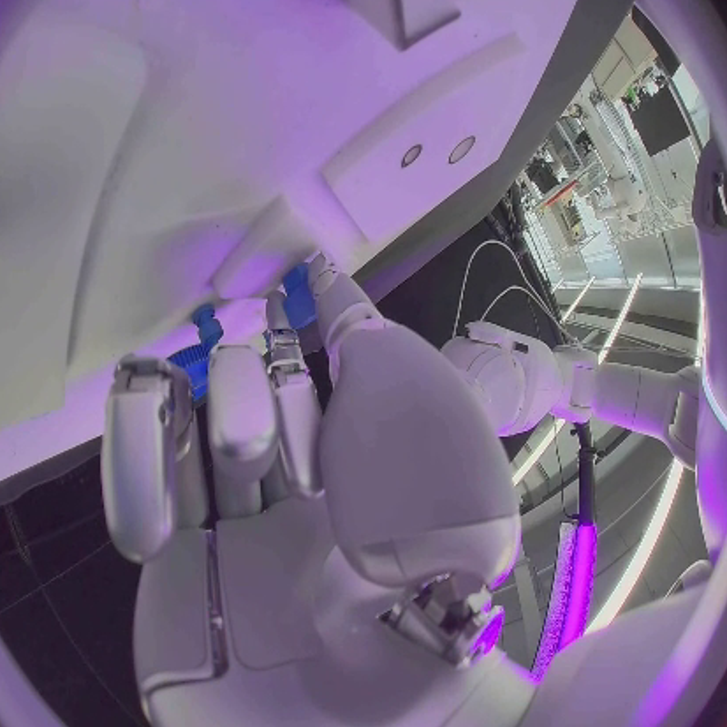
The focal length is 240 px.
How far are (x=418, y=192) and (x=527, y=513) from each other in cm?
352.9

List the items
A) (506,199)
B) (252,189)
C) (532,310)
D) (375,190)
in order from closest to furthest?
(252,189)
(375,190)
(506,199)
(532,310)

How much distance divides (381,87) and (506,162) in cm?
29.6

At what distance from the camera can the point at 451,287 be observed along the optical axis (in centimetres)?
68.0

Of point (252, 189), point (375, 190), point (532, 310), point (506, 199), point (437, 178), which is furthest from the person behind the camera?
point (532, 310)

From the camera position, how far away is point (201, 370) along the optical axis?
14.3 cm

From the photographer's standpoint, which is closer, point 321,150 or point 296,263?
point 321,150

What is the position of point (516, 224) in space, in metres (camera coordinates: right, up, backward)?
(0.429, 0.297, -0.540)

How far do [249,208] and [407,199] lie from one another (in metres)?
0.110

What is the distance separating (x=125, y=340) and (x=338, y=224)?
0.127 m

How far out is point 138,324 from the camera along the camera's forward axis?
78mm

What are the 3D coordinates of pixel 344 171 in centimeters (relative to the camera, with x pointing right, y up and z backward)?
(-0.7, 6.4, -8.6)

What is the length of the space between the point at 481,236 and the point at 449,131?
2.097ft

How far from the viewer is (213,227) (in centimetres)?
7.1

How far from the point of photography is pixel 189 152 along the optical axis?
0.041 m

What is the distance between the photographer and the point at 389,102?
0.071m

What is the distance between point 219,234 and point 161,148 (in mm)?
43

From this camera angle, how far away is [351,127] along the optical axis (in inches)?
2.87

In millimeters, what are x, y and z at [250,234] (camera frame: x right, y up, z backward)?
(-48, 44, -89)

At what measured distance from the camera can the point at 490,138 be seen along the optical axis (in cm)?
12.8

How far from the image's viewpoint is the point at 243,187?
0.066m

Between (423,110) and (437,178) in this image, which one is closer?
(423,110)

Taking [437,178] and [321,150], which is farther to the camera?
[437,178]
